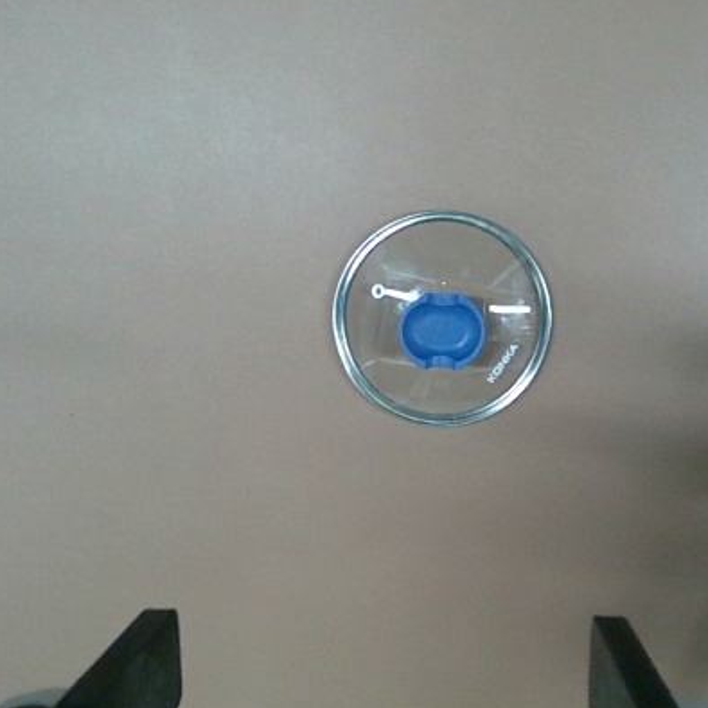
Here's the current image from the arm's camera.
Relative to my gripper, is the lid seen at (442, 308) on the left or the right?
right
